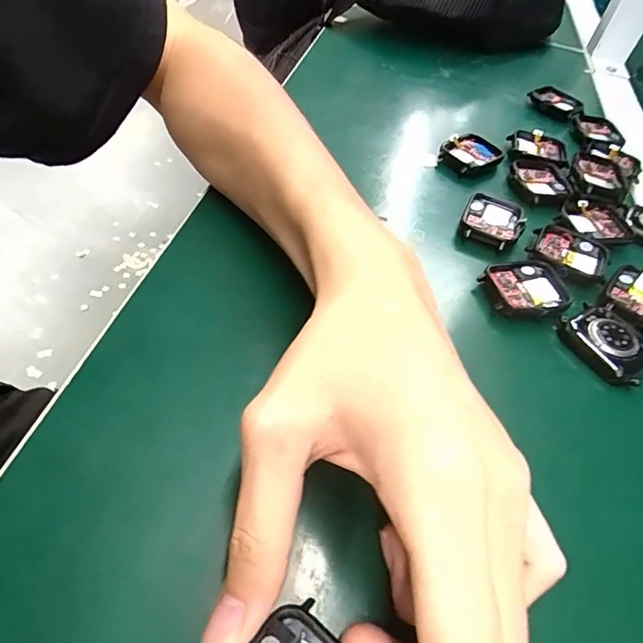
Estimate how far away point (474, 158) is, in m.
0.343
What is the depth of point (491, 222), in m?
0.295
